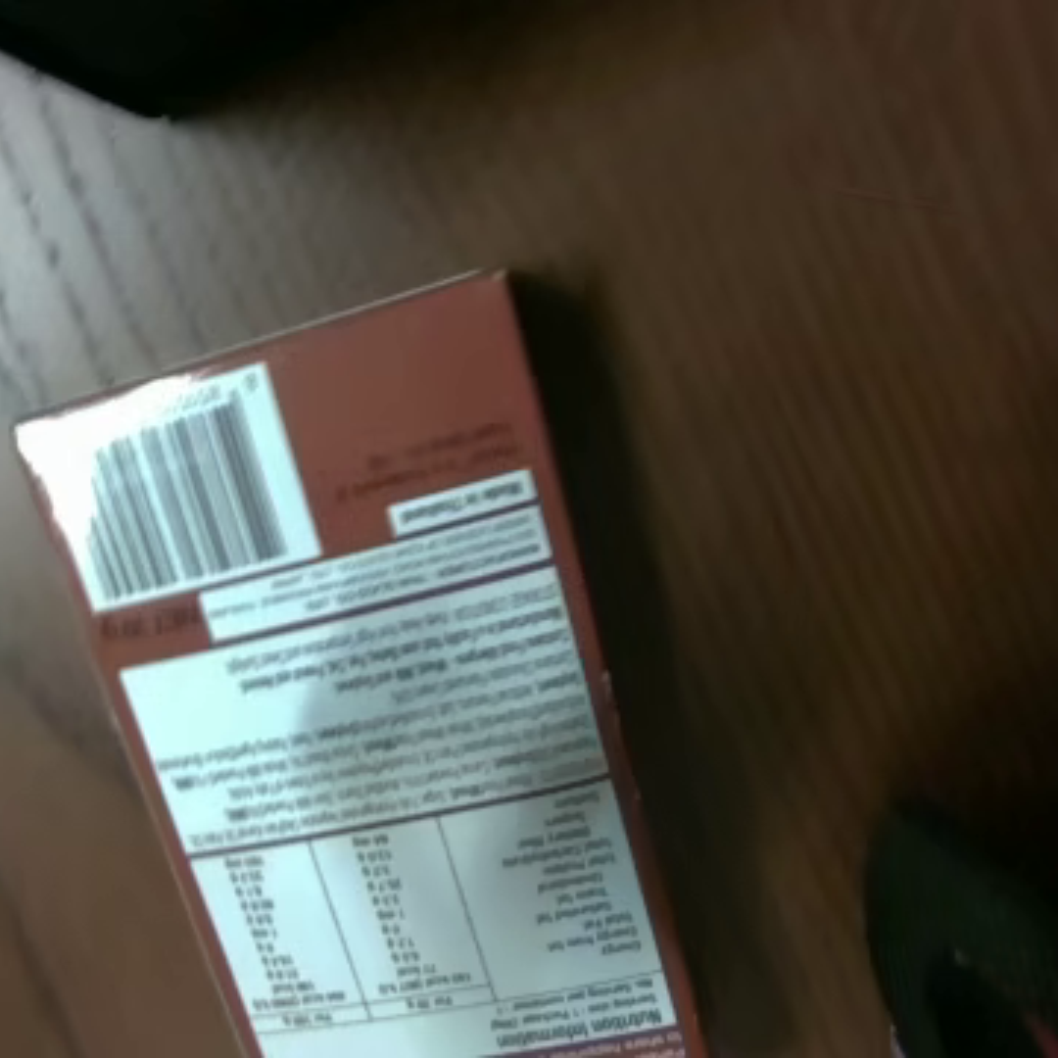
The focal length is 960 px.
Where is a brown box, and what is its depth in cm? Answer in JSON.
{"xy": [301, 498], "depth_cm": 13.9}
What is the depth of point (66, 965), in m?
0.190
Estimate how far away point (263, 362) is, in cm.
13.5
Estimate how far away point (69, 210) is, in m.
0.155
